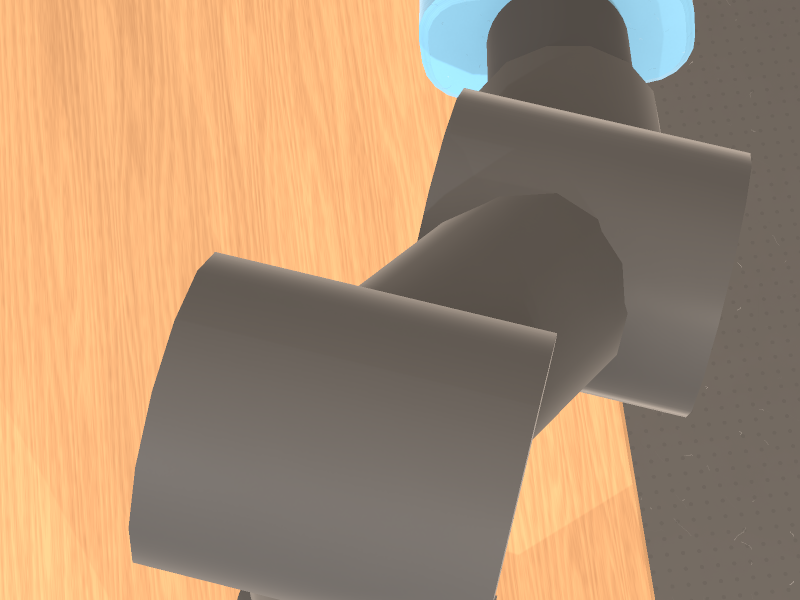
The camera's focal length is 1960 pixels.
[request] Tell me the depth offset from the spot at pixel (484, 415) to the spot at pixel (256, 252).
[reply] Approximately 0.493 m.
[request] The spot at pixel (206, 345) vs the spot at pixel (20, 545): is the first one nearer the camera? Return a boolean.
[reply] True
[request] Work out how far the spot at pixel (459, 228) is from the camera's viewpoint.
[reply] The depth is 0.552 m.
